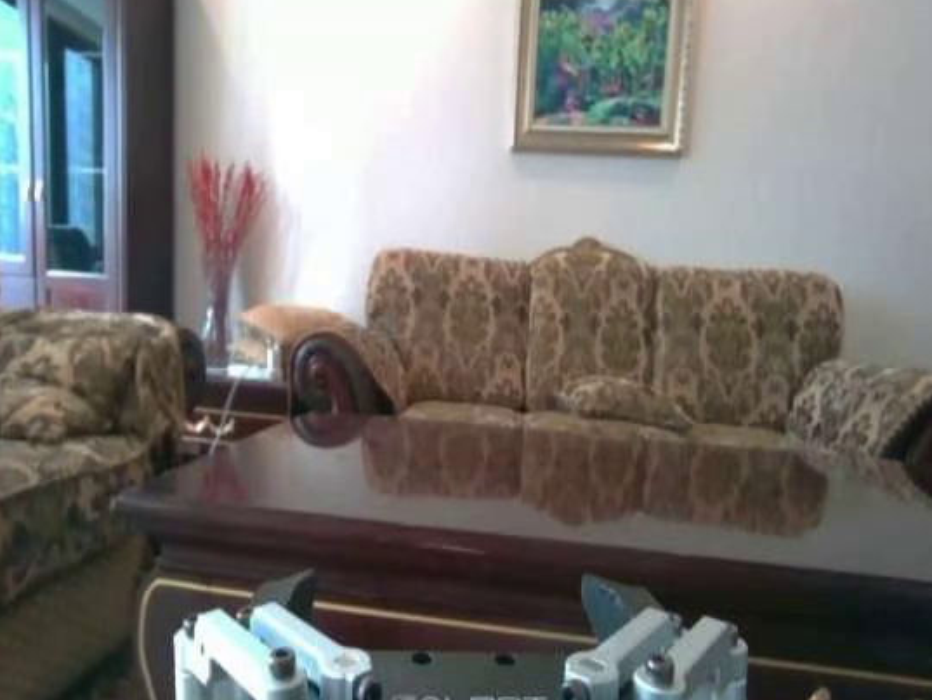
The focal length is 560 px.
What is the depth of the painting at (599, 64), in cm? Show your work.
Physical size ≈ 78.3 cm
Edge pixels: (519, 62), (687, 67)
Size in the image = √((687 − 519)² + (67 − 62)²) = 168 px
Distance = focal length × physical size / size in the image = 560 × 78.3 / 168 = 261.0 cm
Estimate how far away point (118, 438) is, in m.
1.414
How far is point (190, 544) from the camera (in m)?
0.810
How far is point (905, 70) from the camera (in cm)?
252.2
